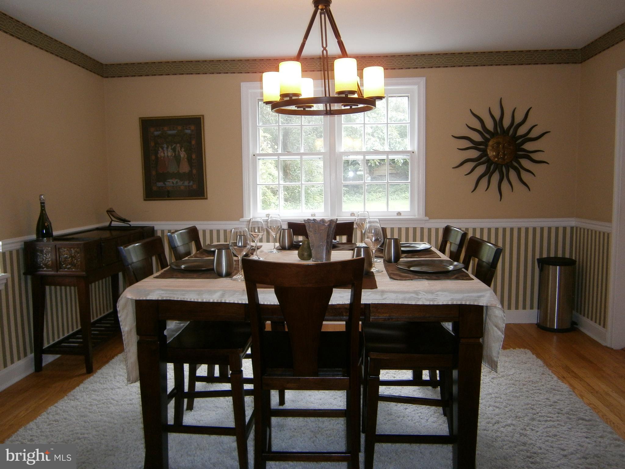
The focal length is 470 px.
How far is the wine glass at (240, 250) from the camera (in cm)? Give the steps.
Edge pixels: (239, 227), (239, 281)
Actual span ≈ 22.8 cm
Apparent span = 281 - 227 = 54 px
Depth = focal length · actual span / apparent span = 470 · 22.8 / 54 = 198.4 cm
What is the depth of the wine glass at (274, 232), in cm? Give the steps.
Edge pixels: (274, 216), (274, 253)
Actual span ≈ 22.2 cm
Apparent span = 253 - 216 = 37 px
Depth = focal length · actual span / apparent span = 470 · 22.2 / 37 = 282.0 cm
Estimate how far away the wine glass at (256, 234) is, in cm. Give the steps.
Edge pixels: (257, 218), (254, 259)
Actual span ≈ 22.6 cm
Apparent span = √((257 - 254)² + (259 - 218)²) = 41 px
Depth = focal length · actual span / apparent span = 470 · 22.6 / 41 = 259.1 cm
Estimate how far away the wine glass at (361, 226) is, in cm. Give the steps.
Edge pixels: (365, 211), (357, 241)
Actual span ≈ 19.9 cm
Apparent span = √((365 - 357)² + (241 - 211)²) = 31 px
Depth = focal length · actual span / apparent span = 470 · 19.9 / 31 = 301.7 cm
